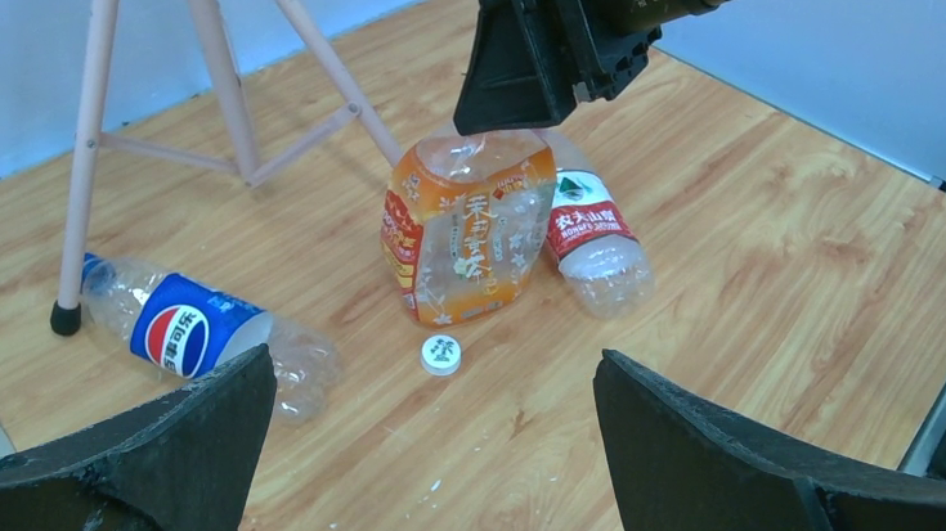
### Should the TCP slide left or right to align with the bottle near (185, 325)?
left

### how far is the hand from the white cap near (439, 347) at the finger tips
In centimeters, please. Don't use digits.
twenty-seven centimetres

